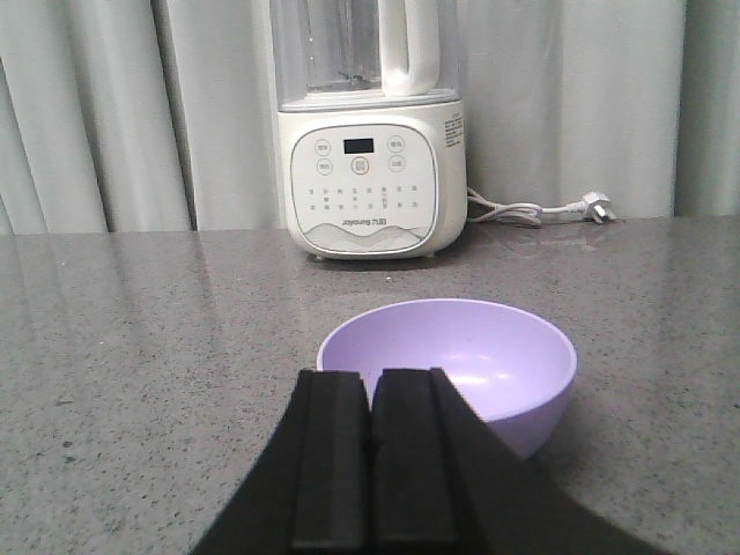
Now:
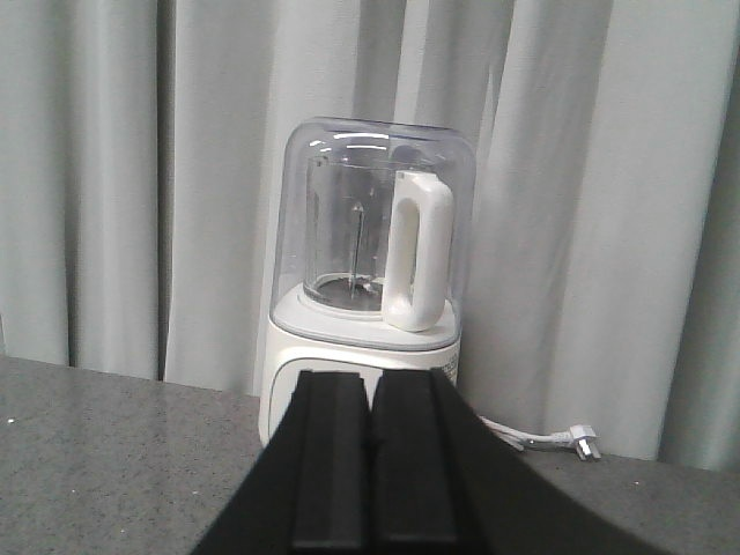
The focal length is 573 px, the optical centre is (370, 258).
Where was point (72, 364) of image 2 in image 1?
[109, 231]
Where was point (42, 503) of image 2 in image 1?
[102, 299]
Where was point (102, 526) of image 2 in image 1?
[159, 303]
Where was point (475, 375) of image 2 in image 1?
[487, 167]
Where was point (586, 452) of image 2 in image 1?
[602, 214]
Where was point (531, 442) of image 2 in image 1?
[547, 215]
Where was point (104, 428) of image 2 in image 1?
[149, 259]
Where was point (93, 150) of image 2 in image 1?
[91, 17]
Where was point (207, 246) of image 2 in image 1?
[213, 88]
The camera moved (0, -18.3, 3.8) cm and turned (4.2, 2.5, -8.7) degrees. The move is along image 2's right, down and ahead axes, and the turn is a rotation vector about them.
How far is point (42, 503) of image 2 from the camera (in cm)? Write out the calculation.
In image 1: (102, 299)
Lens distortion: small
With the camera's turn undone = (102, 299) rotated by (-4.2, -2.5, 8.7) degrees = (63, 298)
Shift in y = 298 - 503 = -205 px
Pixels from centre = 298 - 258 = 40 px
Depth = (focal length * move down - pixels from centre * move ahead) / shift = (573 * (-18.3) - 40 * 3.8) / (-205) = (-10485.9 - 152) / (-205) = -10637.9 / (-205) = 51.9 cm
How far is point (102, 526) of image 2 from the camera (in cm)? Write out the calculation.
In image 1: (159, 303)
Lens distortion: small
With the camera's turn undone = (159, 303) rotated by (-4.2, -2.5, 8.7) degrees = (121, 311)
Shift in y = 311 - 526 = -215 px
Pixels from centre = 311 - 258 = 53 px
Depth = (focal length * move down - pixels from centre * move ahead) / shift = (573 * (-18.3) - 53 * 3.8) / (-215) = (-10485.9 - 201.4) / (-215) = -10687.3 / (-215) = 49.7 cm
